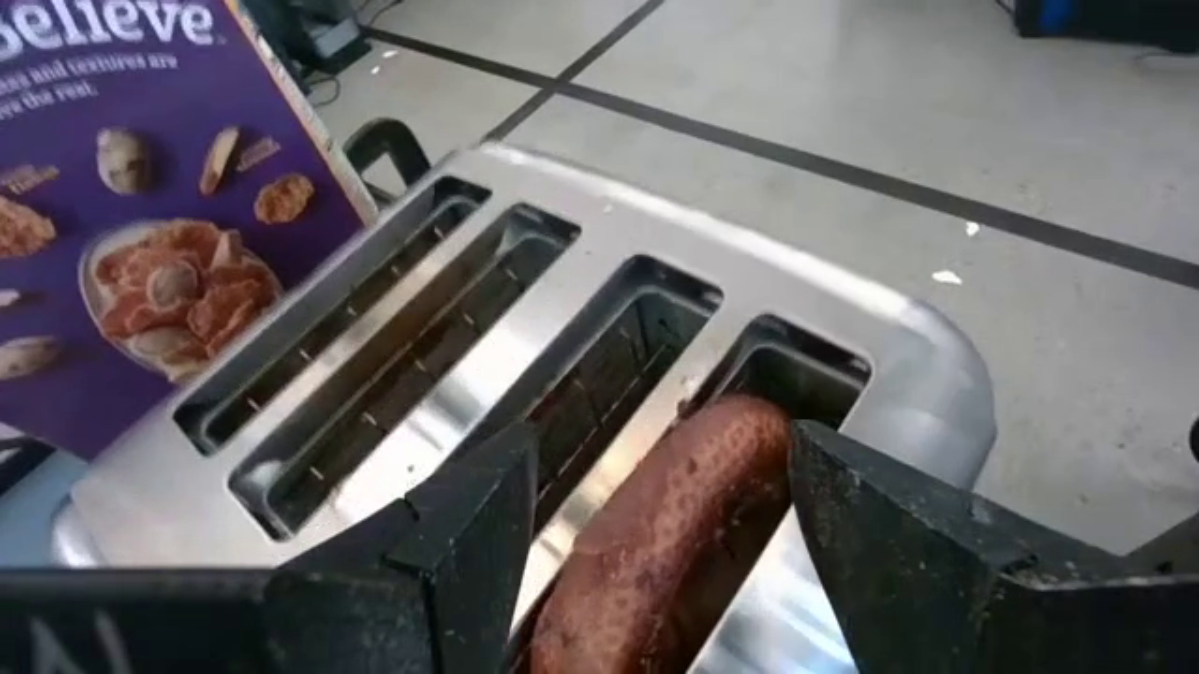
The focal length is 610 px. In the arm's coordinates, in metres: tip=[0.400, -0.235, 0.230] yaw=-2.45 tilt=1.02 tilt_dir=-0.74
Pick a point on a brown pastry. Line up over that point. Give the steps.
Brown pastry: pixel (675, 506)
Spot straight below the gripper: (683, 514)
Error right in the picture ≈ -0.002 m
Error up in the picture ≈ 0.003 m
Picture right, in the arm's axes = (cos(yaw), sin(yaw)) = (cos(-2.45), sin(-2.45)) = (-0.770, -0.638)
Picture up, in the arm's axes = (-sin(yaw), cos(yaw)) = (0.638, -0.770)
Move = error right × picture right + error up × picture up = -0.002 × (-0.770, -0.638) + 0.003 × (0.638, -0.770) = (0.003, -0.001) m
New position = tip + move = (0.400, -0.235) + (0.003, -0.001) = (0.403, -0.236) m
Length of the move = √(0.003² + (-0.001)²) = 0.003 m
Lined up before moving (within 0.02 m)? 0.003 < 0.02, so yes
